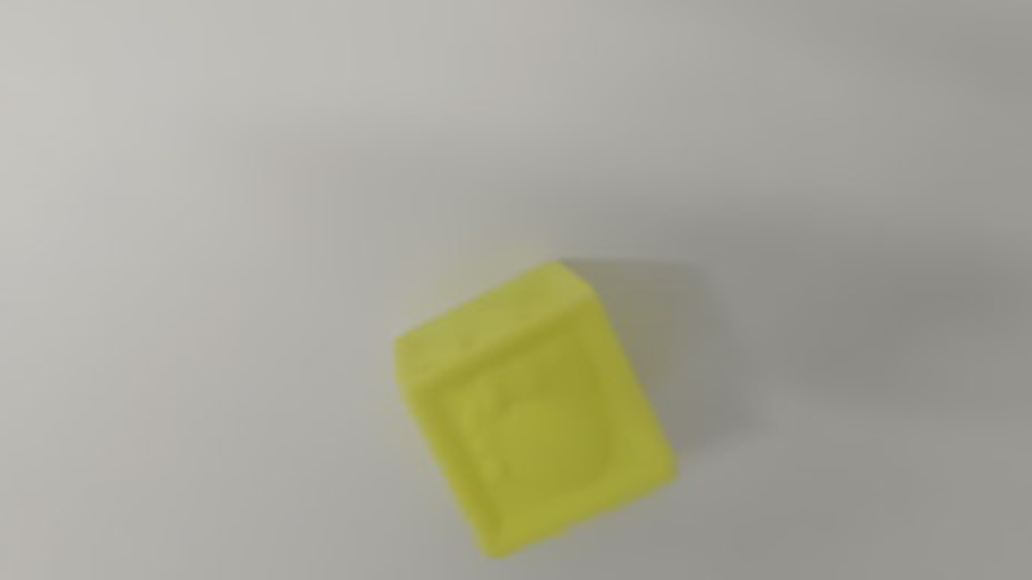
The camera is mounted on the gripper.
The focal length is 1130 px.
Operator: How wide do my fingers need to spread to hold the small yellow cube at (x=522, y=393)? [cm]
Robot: 5.3 cm.
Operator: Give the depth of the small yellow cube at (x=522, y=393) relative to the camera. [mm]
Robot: 287 mm.
